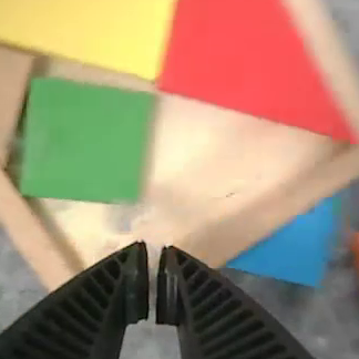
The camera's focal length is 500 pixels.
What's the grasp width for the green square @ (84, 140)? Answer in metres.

It measures about 0.038 metres.

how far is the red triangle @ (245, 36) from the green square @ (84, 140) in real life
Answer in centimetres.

Approximately 6.0 centimetres.

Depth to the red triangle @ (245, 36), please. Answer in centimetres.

The camera is 15.7 centimetres from the red triangle @ (245, 36).

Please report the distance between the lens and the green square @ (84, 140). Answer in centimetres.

Roughly 15.2 centimetres.

